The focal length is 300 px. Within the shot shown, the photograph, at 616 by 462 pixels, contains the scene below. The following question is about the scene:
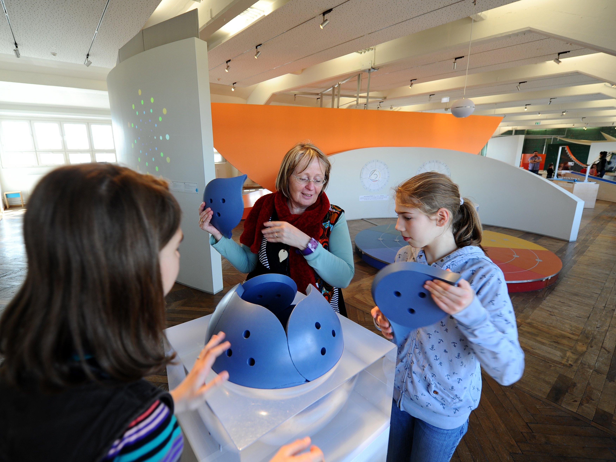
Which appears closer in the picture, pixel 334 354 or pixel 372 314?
pixel 334 354

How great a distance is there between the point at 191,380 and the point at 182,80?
135 inches

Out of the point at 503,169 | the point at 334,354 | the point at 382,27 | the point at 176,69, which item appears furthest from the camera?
the point at 503,169

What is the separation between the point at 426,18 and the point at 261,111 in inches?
130

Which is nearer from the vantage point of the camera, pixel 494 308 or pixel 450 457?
pixel 494 308

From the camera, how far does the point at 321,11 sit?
12.9 feet

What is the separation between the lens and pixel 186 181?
11.8 feet

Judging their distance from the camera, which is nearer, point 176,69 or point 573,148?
point 176,69

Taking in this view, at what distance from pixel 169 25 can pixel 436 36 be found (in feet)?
14.1

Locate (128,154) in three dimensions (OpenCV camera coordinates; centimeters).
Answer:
(-261, -111, 433)

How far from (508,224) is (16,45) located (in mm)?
10442

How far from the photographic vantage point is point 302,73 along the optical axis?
7.81 m

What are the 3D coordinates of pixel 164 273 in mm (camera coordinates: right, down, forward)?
(-302, 89, 629)

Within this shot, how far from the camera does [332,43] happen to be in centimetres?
504

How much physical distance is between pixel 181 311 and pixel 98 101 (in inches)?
400

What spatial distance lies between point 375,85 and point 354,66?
219 centimetres

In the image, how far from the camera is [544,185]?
276 inches

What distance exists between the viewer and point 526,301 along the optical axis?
150 inches

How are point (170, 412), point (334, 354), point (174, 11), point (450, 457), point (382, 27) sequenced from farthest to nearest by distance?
point (174, 11), point (382, 27), point (450, 457), point (334, 354), point (170, 412)

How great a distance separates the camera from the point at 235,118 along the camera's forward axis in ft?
19.8

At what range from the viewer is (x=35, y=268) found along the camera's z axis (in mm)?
475

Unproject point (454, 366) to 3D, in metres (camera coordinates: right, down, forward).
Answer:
(0.50, 0.46, 1.04)

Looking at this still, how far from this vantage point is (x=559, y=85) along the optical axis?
769cm
